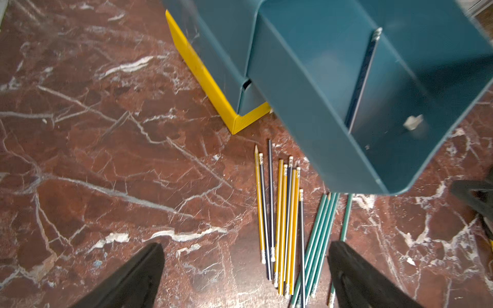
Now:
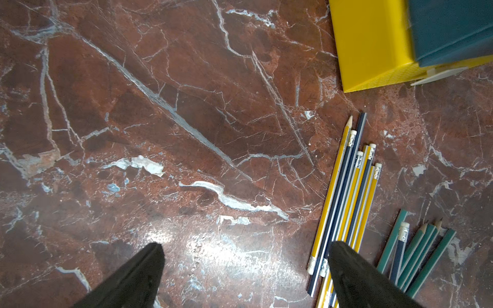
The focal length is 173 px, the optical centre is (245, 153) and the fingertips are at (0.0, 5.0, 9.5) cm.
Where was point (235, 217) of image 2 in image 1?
[188, 246]
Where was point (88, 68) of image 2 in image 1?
[64, 193]
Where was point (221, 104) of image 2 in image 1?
[156, 177]
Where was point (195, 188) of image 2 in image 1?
[154, 238]
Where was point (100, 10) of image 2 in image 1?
[65, 156]
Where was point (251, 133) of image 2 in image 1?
[181, 186]
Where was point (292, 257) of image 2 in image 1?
[240, 258]
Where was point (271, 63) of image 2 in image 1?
[180, 138]
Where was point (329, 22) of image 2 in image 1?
[208, 99]
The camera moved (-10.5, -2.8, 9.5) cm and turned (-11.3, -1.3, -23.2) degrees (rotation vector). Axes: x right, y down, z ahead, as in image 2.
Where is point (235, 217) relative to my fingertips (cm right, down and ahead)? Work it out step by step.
In image 1: (188, 246)
Lens distortion: small
Without the rotation = (188, 246) rotated by (11.3, 1.3, 23.2) degrees = (173, 180)
Disparity in x = 173 - 235 = -62 px
Pixels from centre = 173 - 245 = -72 px
Depth = (focal length × move right - pixels from centre × move ahead) / disparity = (173 × (-10.5) - (-72) × 9.5) / (-62) = (-1816.5 - (-684)) / (-62) = -1132.5 / (-62) = 18.3 cm
Right of the camera ≈ -1.1 cm
Down from the camera ≈ 6.3 cm
From the fingertips = (right, down, depth) - fingertips = (-1.1, 6.3, 18.3) - (0.0, 5.0, 9.5) = (-1.1, 1.3, 8.8) cm
Between the fingers? no
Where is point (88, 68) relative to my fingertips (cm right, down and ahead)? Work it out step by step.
In image 1: (64, 193)
Lens distortion: small, but non-square pixels can throw off triangulation
Depth by eye ≈ 16.5 cm
Right of the camera ≈ -15.1 cm
Down from the camera ≈ -7.6 cm
From the fingertips = (right, down, depth) - fingertips = (-15.1, -7.6, 16.5) - (0.0, 5.0, 9.5) = (-15.1, -12.6, 7.0) cm
Between the fingers? no
